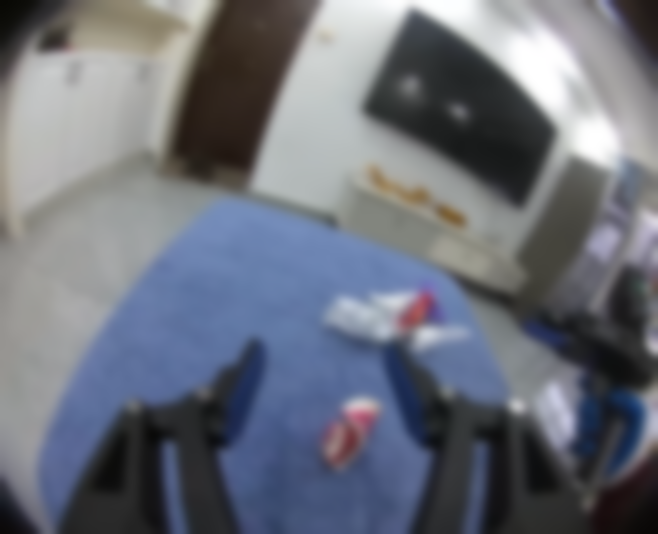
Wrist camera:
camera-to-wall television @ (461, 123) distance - 126 cm
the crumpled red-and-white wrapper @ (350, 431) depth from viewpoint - 18 cm
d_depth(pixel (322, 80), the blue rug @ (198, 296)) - 93 cm
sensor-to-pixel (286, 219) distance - 51 cm
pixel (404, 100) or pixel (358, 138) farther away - Pixel (358, 138)
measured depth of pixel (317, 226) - 53 cm
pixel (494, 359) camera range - 38 cm
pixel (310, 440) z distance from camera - 19 cm
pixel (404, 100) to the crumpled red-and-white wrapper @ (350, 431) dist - 163 cm
